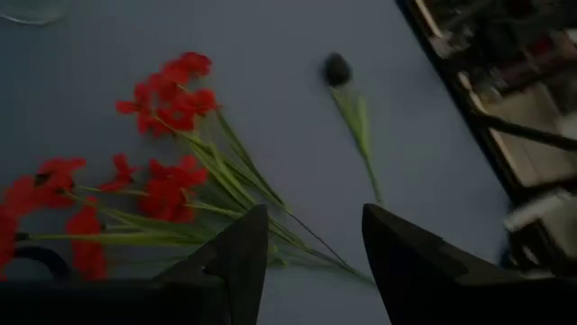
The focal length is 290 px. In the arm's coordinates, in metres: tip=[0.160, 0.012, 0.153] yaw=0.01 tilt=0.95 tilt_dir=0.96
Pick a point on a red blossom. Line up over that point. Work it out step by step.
Red blossom: pixel (123, 180)
Going straight down, the gripper lands at: (173, 248)
Error right in the picture ≈ -0.045 m
Error up in the picture ≈ 0.048 m
Picture right, in the arm's axes = (cos(yaw), sin(yaw)) = (cos(0.01), sin(0.01)) = (1.000, 0.010)
Picture up, in the arm's axes = (-sin(yaw), cos(yaw)) = (-0.010, 1.000)
Move = error right × picture right + error up × picture up = -0.045 × (1.000, 0.010) + 0.048 × (-0.010, 1.000) = (-0.045, 0.048) m
Goal = tip + move = (0.160, 0.012) + (-0.045, 0.048) = (0.115, 0.060) m
Length of the move = √((-0.045)² + 0.048²) = 0.066 m
Lined up before moving (within 0.02 m)? 0.066 ≥ 0.02, so no
